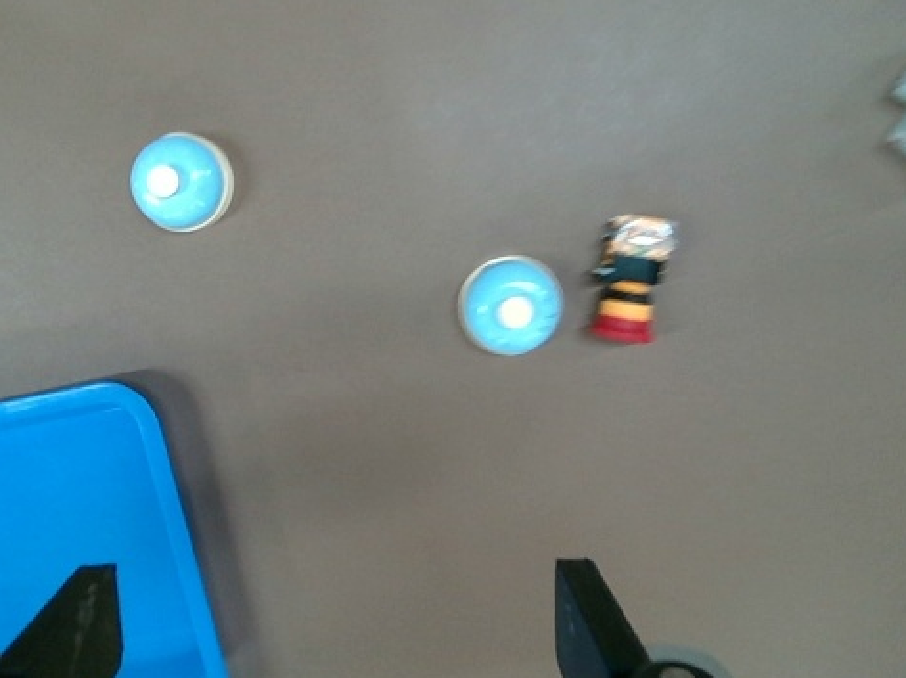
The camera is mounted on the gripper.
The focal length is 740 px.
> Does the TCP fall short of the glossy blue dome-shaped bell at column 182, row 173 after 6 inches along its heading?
yes
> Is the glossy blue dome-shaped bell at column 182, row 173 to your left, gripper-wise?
yes
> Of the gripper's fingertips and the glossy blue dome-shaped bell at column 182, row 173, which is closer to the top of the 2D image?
the glossy blue dome-shaped bell at column 182, row 173
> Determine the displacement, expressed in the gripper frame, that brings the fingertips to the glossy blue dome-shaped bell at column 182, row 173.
left 4.3 inches, up 4.2 inches, forward 12.0 inches
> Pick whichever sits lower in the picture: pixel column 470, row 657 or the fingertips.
pixel column 470, row 657
